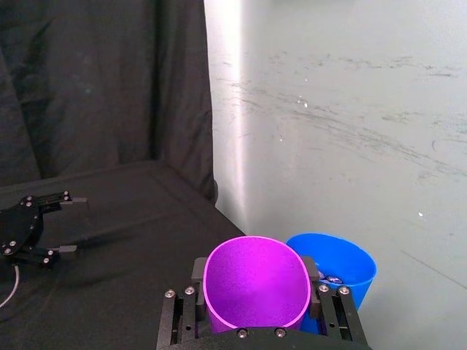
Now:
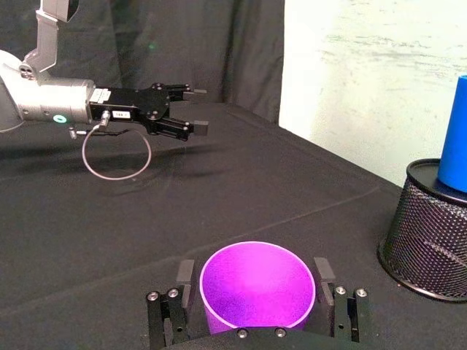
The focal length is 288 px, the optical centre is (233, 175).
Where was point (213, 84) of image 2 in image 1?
[140, 141]
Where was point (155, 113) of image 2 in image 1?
[12, 244]
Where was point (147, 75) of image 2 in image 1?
[64, 140]
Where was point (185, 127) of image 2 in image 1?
[46, 258]
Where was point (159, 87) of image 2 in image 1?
[29, 203]
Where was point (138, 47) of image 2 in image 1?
[51, 113]
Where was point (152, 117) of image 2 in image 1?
[6, 251]
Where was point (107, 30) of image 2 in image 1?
[10, 102]
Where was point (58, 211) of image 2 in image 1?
out of view
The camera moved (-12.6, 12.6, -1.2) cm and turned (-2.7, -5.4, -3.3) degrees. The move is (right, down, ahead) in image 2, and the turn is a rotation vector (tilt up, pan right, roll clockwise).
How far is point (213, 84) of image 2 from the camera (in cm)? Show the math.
Same point in image 1: (140, 141)
Lens distortion: small
With the camera's turn undone = (140, 141) rotated by (2.7, 5.4, 3.3) degrees = (171, 124)
Disparity in x = 171 − 213 = -42 px
Pixels from centre = 171 − 233 = -62 px
Depth = (focal length × move right − pixels from centre × move ahead) / disparity = (288 × (-12.6) − (-62) × (-1.2)) / (-42) = (-3628.8 − 74.4) / (-42) = -3703.2 / (-42) = 88.2 cm
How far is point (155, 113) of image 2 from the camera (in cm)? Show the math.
Same point in image 1: (12, 244)
Lens distortion: small
With the camera's turn undone = (12, 244) rotated by (2.7, 5.4, 3.3) degrees = (51, 215)
Disparity in x = 51 − 155 = -104 px
Pixels from centre = 51 − 233 = -182 px
Depth = (focal length × move right − pixels from centre × move ahead) / disparity = (288 × (-12.6) − (-182) × (-1.2)) / (-104) = (-3628.8 − 218.4) / (-104) = -3847.2 / (-104) = 37.0 cm
